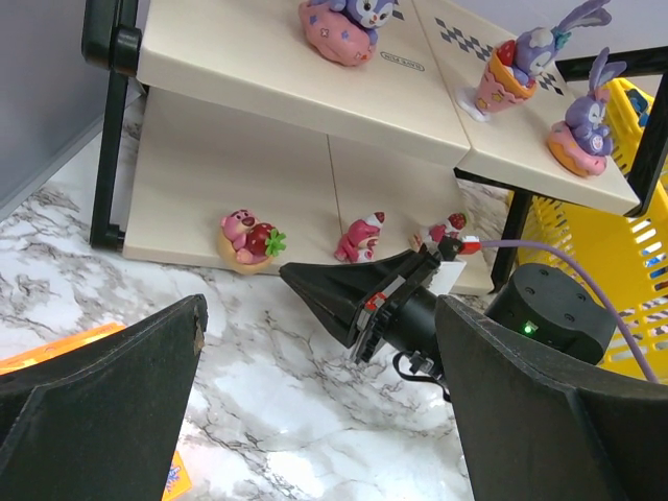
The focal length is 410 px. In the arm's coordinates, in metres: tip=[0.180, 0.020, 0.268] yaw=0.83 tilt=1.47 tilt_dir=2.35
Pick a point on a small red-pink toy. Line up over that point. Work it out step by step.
Small red-pink toy: pixel (358, 242)
Where the gripper would land: (193, 430)
Gap right in the image ≈ 0.127 m
Gap up in the image ≈ 0.189 m
Image right, in the arm's axes = (cos(yaw), sin(yaw)) = (cos(0.83), sin(0.83)) = (0.675, 0.738)
Image up, in the arm's axes = (-sin(yaw), cos(yaw)) = (-0.738, 0.675)
Move = gap right × image right + gap up × image up = 0.127 × (0.675, 0.738) + 0.189 × (-0.738, 0.675) = (-0.054, 0.221) m
Goal = tip + move = (0.180, 0.020) + (-0.054, 0.221) = (0.126, 0.241) m
Distance to move = √((-0.054)² + 0.221²) = 0.228 m
Lined up already (within 0.02 m)? 0.228 ≥ 0.02, so no
